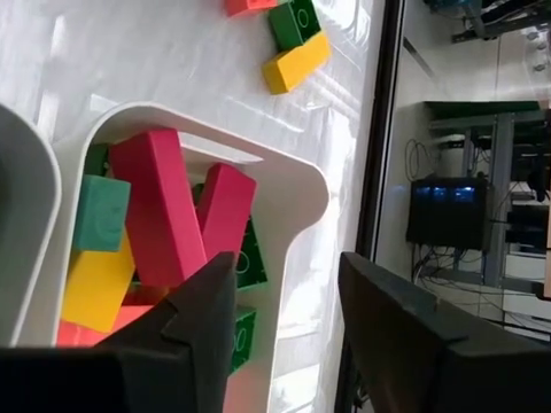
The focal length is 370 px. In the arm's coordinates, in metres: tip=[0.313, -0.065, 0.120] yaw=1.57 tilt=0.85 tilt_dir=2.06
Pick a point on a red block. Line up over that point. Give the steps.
Red block: pixel (229, 193)
Spot straight below the gripper: (183, 254)
Offset right in the image ≈ 0.048 m
Offset up in the image ≈ 0.026 m
Image right, in the arm's axes = (cos(yaw), sin(yaw)) = (cos(1.57), sin(1.57)) = (0.001, 1.000)
Image up, in the arm's axes = (-sin(yaw), cos(yaw)) = (-1.000, 0.001)
Move = offset right × image right + offset up × image up = 0.048 × (0.001, 1.000) + 0.026 × (-1.000, 0.001) = (-0.026, 0.048) m
Target = tip + move = (0.313, -0.065) + (-0.026, 0.048) = (0.287, -0.017) m
Length of the move = √((-0.026)² + 0.048²) = 0.055 m
Lined up to begin with (within 0.02 m)? 0.055 ≥ 0.02, so no
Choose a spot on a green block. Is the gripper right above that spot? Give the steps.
Green block: pixel (287, 21)
Spot straight below the gripper: (183, 254)
Offset right in the image ≈ 0.134 m
Offset up in the image ≈ 0.160 m
Image right, in the arm's axes = (cos(yaw), sin(yaw)) = (cos(1.57), sin(1.57)) = (0.001, 1.000)
Image up, in the arm's axes = (-sin(yaw), cos(yaw)) = (-1.000, 0.001)
Move = offset right × image right + offset up × image up = 0.134 × (0.001, 1.000) + 0.160 × (-1.000, 0.001) = (-0.160, 0.134) m
Target = tip + move = (0.313, -0.065) + (-0.160, 0.134) = (0.153, 0.069) m
Length of the move = √((-0.160)² + 0.134²) = 0.209 m
Lined up (within 0.02 m)? 0.209 ≥ 0.02, so no
